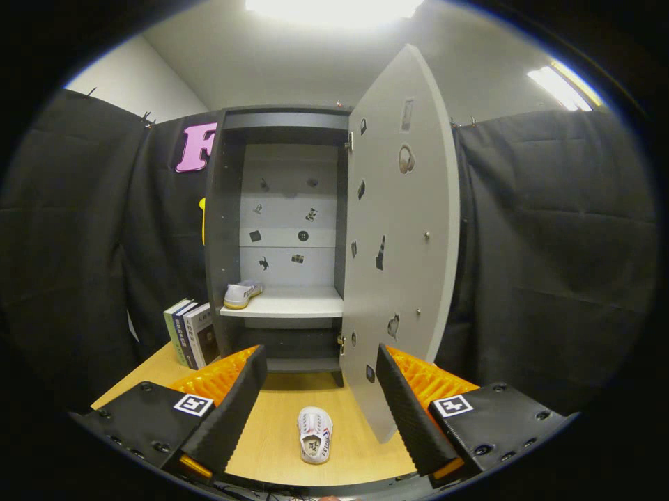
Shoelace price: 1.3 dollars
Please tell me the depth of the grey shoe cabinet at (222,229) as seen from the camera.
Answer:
552 millimeters
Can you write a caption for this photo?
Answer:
A two-jawed gripper faces an open cabinet with one white shoe on its shelf and another on the table.
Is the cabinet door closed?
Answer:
No, the cabinet door is standing open.
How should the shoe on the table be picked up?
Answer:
Grip it gently by its sides so the shoe isn't crushed.
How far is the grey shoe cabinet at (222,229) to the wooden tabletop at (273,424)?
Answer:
606 millimeters
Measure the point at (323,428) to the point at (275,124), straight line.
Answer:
834 millimeters
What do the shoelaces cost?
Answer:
The shoelaces cost 1.3 dollars.
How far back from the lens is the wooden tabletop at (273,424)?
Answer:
393 millimeters
